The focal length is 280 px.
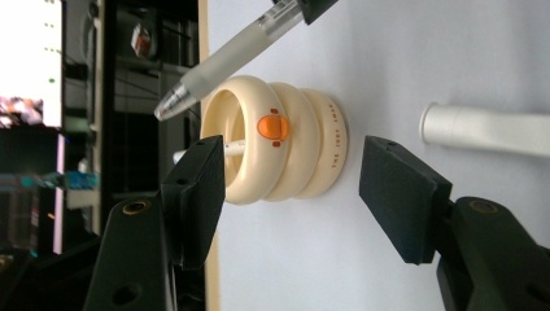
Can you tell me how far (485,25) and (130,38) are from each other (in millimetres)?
1977

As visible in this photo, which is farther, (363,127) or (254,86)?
(363,127)

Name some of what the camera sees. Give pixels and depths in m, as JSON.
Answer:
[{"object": "holder", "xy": [279, 147], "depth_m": 0.192}]

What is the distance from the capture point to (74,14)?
1256 millimetres

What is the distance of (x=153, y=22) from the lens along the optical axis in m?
1.732

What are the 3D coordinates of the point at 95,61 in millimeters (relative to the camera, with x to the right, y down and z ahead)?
(-744, -391, 1157)

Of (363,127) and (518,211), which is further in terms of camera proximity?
(363,127)

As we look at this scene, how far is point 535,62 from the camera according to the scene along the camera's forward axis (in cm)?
14.7

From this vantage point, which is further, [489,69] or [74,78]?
[74,78]

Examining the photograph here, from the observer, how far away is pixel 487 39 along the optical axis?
0.539 feet

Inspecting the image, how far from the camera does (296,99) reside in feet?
0.713

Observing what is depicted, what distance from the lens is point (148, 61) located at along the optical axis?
1.706 metres

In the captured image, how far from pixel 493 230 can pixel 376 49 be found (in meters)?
0.195

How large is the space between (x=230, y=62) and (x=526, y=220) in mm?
173

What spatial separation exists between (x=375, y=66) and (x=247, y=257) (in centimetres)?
28.4

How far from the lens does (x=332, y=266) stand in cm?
25.8

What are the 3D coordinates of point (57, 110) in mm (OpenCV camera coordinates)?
(-957, -198, 1229)

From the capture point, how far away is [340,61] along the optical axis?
0.253m
